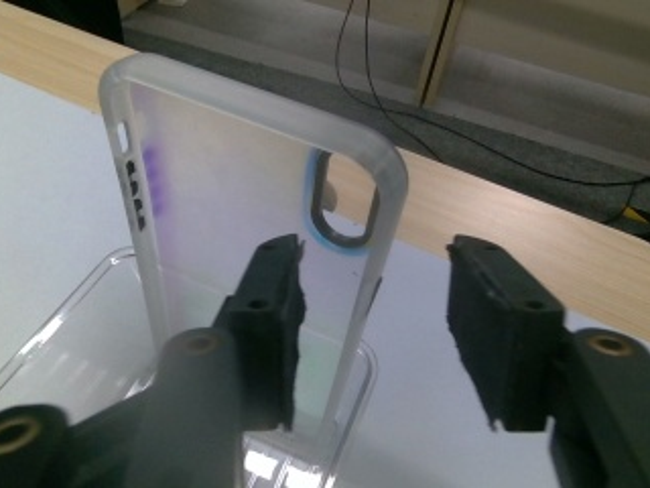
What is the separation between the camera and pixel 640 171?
1.382 meters

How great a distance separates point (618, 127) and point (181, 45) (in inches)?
60.37

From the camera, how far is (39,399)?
191 mm

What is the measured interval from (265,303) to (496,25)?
1351mm

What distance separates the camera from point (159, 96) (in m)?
0.083

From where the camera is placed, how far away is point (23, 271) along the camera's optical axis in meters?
0.228

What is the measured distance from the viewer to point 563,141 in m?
1.413

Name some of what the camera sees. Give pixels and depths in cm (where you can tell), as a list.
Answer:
- clear plastic tray [59, 344]
- translucent phone case [242, 204]: 9.5 cm

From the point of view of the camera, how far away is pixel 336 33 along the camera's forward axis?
5.274ft

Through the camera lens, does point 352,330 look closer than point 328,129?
No

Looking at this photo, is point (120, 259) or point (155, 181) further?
point (120, 259)

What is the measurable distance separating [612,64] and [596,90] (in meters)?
0.243

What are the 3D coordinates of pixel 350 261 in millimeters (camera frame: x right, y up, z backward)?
(5, -4, -95)

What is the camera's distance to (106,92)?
0.083 metres

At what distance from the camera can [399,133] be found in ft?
4.635

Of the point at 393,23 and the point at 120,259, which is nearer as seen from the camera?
the point at 120,259

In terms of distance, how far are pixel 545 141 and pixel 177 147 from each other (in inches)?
61.58

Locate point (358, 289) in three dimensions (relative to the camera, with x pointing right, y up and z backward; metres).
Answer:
(0.008, -0.010, -0.098)
